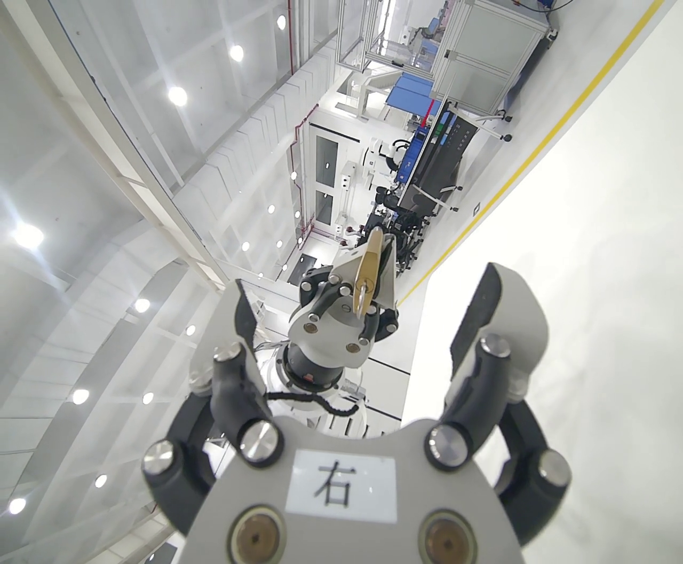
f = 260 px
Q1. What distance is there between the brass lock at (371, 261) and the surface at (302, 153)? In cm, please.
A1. 731

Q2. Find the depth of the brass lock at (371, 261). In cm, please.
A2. 21

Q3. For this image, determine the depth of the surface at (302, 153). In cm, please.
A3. 675

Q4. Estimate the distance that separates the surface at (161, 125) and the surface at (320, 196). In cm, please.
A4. 435

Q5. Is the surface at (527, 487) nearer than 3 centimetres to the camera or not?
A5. no

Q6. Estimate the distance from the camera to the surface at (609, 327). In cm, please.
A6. 21

